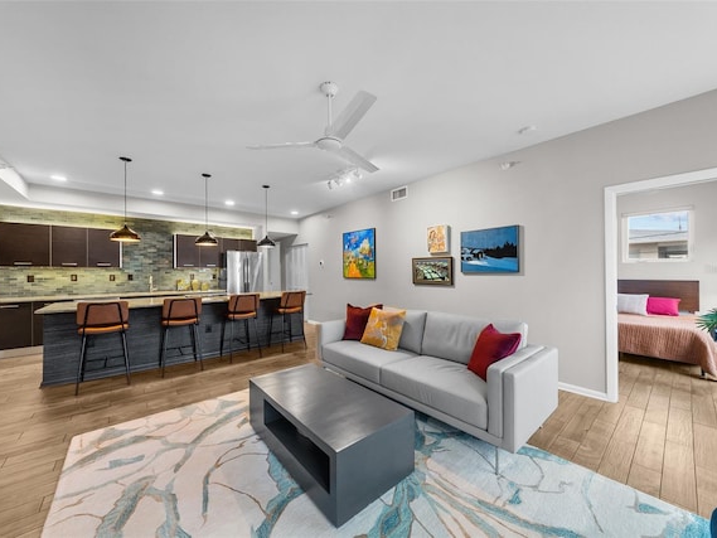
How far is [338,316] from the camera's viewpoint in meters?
6.58

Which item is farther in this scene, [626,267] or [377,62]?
[626,267]

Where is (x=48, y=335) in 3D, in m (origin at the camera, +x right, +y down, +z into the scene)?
(-3.61, 0.78, 3.29)

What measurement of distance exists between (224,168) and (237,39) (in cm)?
255

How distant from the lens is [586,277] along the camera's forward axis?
326 centimetres

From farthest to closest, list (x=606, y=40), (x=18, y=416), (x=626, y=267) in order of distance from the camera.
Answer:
(x=626, y=267) > (x=18, y=416) > (x=606, y=40)

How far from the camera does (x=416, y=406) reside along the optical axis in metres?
2.47

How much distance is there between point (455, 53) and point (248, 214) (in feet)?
19.6

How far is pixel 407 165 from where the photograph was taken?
4207mm

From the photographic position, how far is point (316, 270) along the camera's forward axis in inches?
283

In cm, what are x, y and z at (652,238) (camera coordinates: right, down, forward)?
(502, -52, 535)

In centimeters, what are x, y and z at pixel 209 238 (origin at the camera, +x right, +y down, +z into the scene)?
(-253, -51, 491)

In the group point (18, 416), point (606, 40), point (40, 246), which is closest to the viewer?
point (606, 40)

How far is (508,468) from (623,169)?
2984 mm

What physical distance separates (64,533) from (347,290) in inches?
201

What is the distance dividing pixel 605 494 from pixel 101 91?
14.8 feet

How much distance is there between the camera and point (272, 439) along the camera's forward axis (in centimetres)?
212

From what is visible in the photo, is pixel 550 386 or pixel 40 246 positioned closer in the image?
pixel 550 386

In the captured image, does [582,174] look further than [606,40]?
Yes

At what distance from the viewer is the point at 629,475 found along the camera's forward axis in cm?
200

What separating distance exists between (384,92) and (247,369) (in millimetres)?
3642

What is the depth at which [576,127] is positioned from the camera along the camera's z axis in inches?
127

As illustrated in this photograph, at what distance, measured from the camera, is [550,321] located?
3.52m
